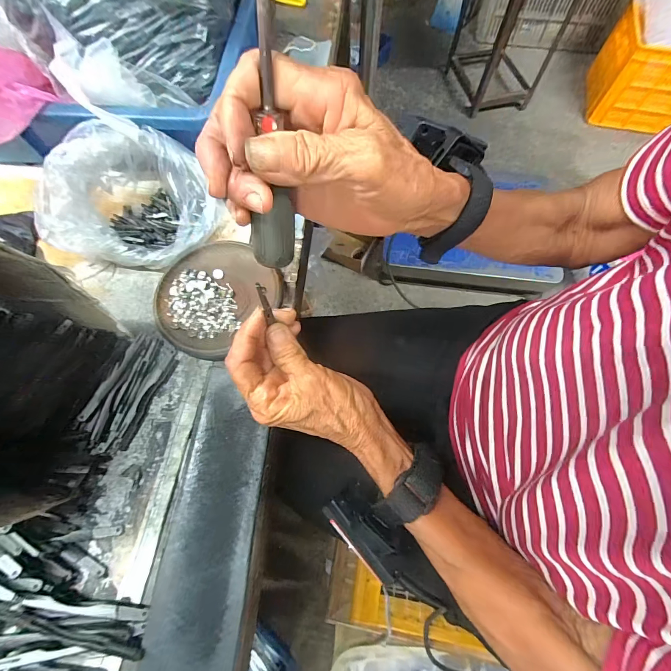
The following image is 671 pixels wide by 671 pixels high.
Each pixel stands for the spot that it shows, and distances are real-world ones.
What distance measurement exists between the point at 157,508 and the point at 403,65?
1839 millimetres

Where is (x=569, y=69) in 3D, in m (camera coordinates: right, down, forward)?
(1.003, -1.144, 1.438)

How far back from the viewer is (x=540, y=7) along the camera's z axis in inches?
54.34

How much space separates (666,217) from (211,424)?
339 millimetres

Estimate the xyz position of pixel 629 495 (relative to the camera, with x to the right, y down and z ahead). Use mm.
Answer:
(151, 82, 172)

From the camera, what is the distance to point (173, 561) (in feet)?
0.736

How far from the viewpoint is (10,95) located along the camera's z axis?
292mm

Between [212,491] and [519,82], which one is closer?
[212,491]

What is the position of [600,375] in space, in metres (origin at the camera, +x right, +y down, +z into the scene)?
(0.166, 0.025, 0.210)

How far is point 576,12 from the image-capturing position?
4.372ft

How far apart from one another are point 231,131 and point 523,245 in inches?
9.25

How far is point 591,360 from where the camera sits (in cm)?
21.8

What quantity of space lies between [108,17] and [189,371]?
1.100 ft

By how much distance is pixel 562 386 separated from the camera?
0.771 ft

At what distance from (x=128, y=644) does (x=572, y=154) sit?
5.549 ft

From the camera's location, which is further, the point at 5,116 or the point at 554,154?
the point at 554,154

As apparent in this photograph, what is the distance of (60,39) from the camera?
302 millimetres

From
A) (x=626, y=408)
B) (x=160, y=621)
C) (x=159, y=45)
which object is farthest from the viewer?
(x=159, y=45)

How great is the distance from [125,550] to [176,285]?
21.1 cm

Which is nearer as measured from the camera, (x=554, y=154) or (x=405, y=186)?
(x=405, y=186)

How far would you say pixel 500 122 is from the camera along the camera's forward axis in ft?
4.403

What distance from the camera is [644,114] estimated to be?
47.71 inches

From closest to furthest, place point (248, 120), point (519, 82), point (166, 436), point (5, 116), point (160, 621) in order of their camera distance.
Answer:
1. point (248, 120)
2. point (160, 621)
3. point (166, 436)
4. point (5, 116)
5. point (519, 82)
